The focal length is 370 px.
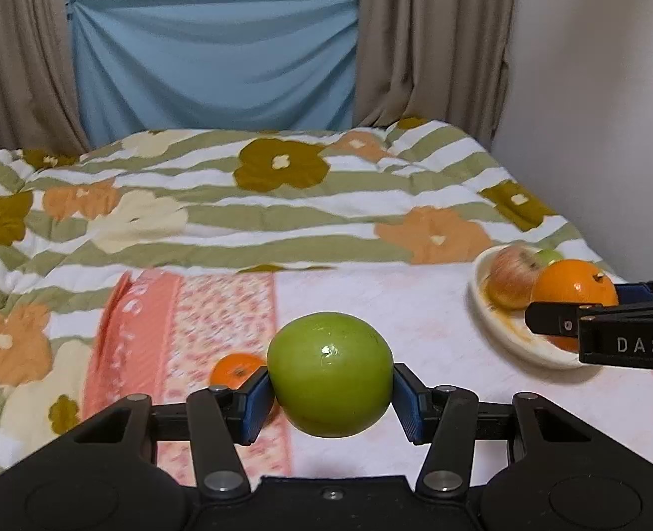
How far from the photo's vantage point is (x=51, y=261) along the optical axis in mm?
708

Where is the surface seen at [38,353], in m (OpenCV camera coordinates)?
(-0.530, 0.150, 0.517)

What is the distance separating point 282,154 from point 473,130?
94.3 cm

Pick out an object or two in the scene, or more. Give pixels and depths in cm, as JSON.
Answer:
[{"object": "pink-patterned cloth", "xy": [439, 322], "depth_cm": 38.2}, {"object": "large glossy green apple", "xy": [330, 375], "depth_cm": 12.4}]

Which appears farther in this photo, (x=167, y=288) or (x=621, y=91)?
(x=621, y=91)

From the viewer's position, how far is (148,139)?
1124 mm

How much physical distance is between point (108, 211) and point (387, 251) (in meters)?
0.69

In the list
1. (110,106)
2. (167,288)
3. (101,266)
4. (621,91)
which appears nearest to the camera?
(167,288)

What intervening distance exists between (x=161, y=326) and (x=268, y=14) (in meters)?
1.34

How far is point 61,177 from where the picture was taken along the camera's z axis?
3.063ft

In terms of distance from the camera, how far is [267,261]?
0.75m

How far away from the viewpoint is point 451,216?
88.5 cm

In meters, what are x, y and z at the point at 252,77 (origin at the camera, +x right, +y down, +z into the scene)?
(-0.299, -0.760, 1.345)

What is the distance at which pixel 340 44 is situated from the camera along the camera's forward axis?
132.9 cm

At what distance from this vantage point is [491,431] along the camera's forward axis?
0.306ft

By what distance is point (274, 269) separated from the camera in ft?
2.39

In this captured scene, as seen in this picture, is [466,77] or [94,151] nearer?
[94,151]

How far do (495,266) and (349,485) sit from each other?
0.38 metres
